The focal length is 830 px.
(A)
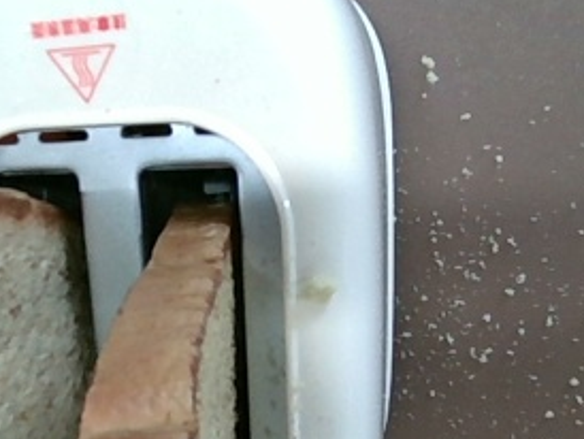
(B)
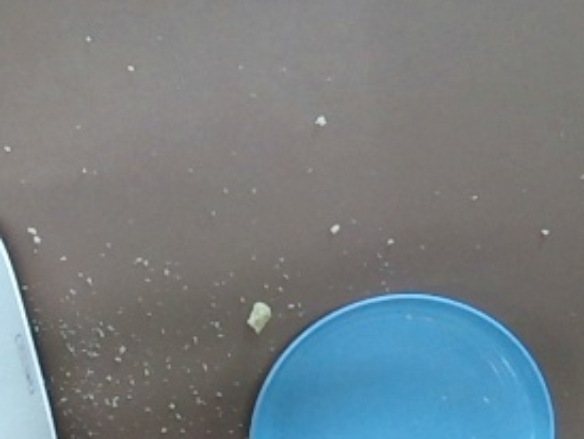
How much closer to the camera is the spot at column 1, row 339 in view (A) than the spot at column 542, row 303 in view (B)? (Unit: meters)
0.38m

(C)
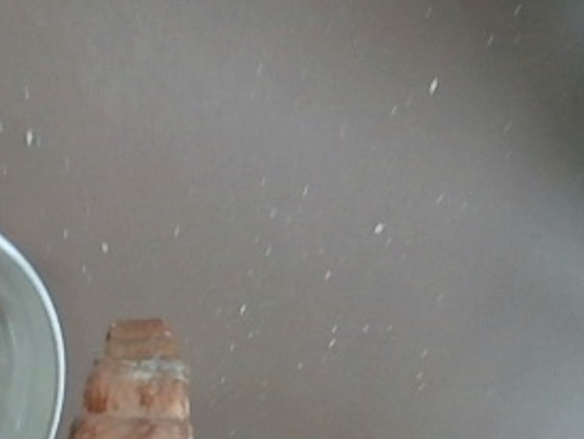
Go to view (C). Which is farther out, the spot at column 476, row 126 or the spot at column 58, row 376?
The spot at column 476, row 126

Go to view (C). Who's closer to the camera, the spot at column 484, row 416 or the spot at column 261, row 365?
The spot at column 261, row 365

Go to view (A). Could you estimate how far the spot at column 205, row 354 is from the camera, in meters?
0.16m

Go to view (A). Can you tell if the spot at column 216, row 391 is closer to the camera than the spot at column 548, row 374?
Yep

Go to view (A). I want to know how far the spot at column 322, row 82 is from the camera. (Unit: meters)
0.20m

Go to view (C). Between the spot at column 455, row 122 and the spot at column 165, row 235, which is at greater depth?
The spot at column 455, row 122

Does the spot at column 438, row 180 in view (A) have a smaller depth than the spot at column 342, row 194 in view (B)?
Yep

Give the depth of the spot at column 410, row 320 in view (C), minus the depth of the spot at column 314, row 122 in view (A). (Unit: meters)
0.40m

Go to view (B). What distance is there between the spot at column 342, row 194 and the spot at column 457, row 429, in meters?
0.18m

